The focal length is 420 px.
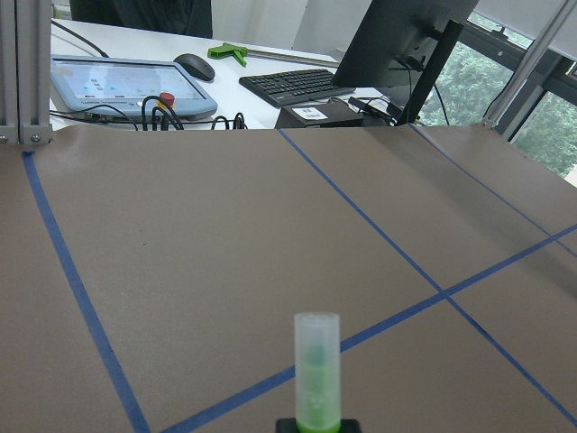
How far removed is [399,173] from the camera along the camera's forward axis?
2.567 feet

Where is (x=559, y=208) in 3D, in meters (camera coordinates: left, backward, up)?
(-0.605, -0.932, 0.021)

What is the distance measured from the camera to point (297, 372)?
0.157 metres

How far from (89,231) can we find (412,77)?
3.232 ft

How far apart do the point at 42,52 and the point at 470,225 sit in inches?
25.95

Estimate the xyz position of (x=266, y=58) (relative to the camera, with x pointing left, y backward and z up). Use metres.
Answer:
(0.073, -1.375, 0.526)

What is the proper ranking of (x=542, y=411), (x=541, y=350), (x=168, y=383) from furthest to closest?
1. (x=541, y=350)
2. (x=542, y=411)
3. (x=168, y=383)

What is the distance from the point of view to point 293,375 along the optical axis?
0.373 meters

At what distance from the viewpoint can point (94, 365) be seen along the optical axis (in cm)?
32.0

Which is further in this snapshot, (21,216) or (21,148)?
(21,148)

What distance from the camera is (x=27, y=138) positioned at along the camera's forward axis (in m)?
0.478

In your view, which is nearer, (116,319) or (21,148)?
(116,319)

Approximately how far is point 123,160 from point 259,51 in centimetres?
96.7

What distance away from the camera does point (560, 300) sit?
63.0 centimetres

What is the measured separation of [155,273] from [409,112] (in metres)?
0.921

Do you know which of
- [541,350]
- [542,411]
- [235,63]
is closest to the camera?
[542,411]

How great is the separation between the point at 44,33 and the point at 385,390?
488mm

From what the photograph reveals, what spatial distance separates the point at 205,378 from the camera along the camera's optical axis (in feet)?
1.126

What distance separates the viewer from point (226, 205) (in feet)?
1.738

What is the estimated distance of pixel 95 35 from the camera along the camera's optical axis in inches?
41.20

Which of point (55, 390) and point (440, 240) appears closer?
point (55, 390)

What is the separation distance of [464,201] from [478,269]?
20.6 cm

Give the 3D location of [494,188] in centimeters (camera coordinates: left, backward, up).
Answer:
(-43.6, -88.6, 6.2)
